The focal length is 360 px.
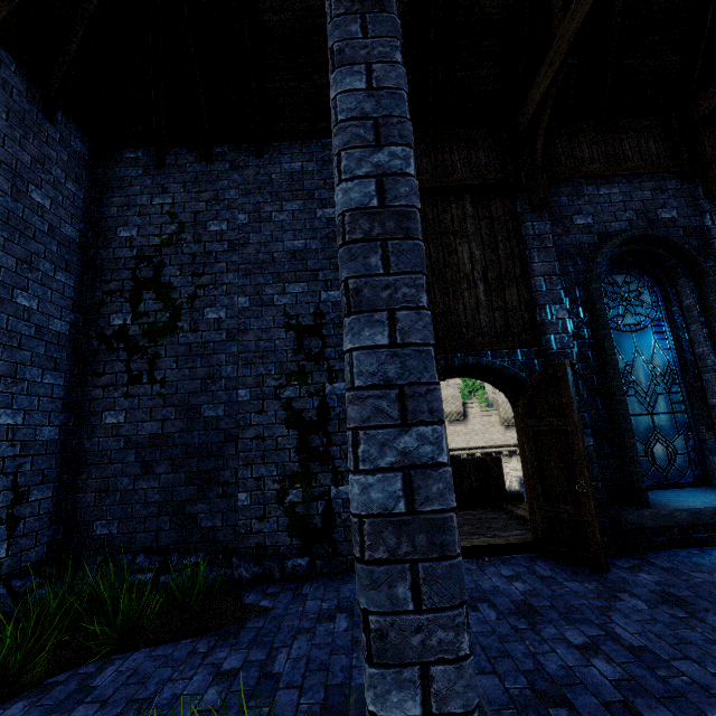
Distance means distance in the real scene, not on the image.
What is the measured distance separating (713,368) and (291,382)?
641cm

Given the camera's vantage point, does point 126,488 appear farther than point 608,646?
Yes

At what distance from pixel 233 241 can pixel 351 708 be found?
236 inches

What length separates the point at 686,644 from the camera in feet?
9.61

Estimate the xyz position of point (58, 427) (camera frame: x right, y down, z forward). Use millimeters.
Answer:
(-4310, 1007, 5156)

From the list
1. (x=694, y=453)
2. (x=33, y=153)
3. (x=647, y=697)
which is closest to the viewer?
(x=647, y=697)

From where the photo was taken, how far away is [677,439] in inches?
223

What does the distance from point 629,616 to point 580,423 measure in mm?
2112

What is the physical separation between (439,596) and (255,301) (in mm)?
5062

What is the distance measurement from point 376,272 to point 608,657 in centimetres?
353

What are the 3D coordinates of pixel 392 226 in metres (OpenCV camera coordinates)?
(0.19, -0.72, 1.95)

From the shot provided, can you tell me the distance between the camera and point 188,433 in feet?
17.6

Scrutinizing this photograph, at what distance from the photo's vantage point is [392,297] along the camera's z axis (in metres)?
1.88

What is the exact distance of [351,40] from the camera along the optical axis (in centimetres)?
222

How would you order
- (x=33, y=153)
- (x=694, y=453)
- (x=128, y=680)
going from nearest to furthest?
(x=128, y=680)
(x=33, y=153)
(x=694, y=453)

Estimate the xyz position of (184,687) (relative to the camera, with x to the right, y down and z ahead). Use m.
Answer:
(-1.38, 2.61, 2.84)

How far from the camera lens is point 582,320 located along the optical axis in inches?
223

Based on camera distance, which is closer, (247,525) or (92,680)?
(92,680)

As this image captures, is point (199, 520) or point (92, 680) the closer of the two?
point (92, 680)

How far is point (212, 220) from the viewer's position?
240 inches

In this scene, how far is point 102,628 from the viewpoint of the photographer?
352cm

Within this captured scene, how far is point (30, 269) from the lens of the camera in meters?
4.88

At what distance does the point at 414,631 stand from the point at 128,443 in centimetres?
528
